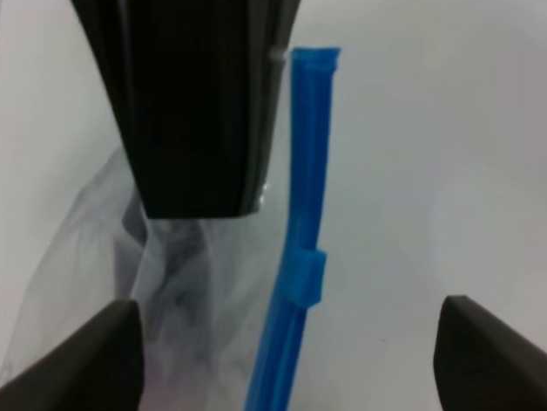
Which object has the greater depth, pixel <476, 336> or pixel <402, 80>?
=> Pixel <402, 80>.
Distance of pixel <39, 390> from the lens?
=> 8.4 centimeters.
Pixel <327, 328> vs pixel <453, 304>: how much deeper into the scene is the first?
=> 4.6 centimeters.
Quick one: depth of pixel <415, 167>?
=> 15.6 centimeters.
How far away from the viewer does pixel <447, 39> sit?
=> 15.7 centimeters.
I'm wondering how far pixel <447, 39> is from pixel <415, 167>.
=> 3.9 centimeters.
